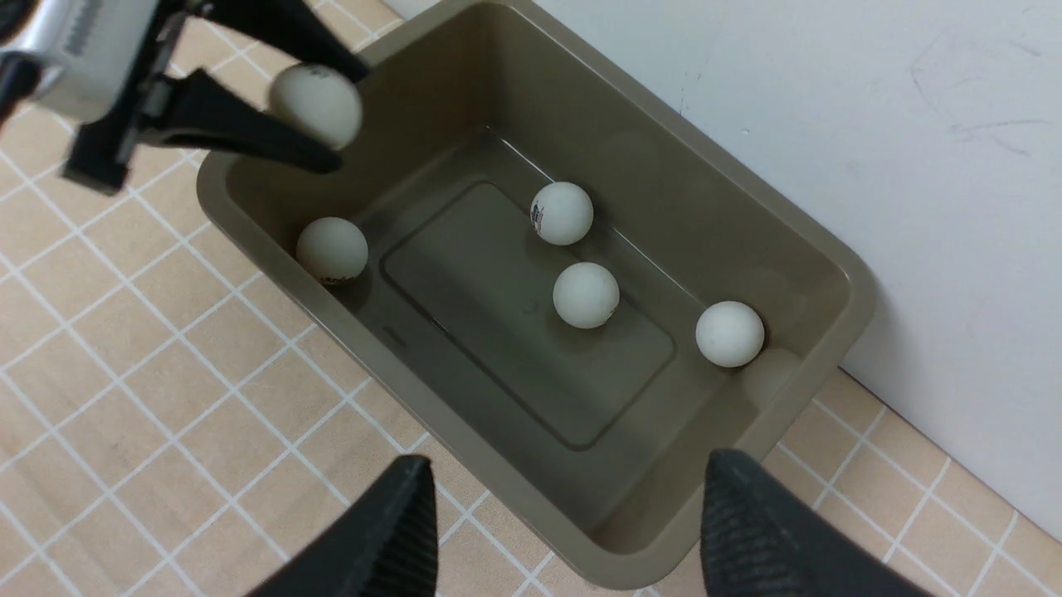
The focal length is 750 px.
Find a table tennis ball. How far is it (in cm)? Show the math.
Pixel: (584, 288)
Endpoints: (562, 272), (608, 318)
Size in the image = sqrt((608 - 562)**2 + (318 - 272)**2) = 65 px
True size ~ 3.9 cm
Depth = focal length * true size / size in the image = 750 * 3.9 / 65 = 45.0 cm
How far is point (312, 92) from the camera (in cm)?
31.4
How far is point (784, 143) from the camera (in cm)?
40.2
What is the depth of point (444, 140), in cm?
50.8
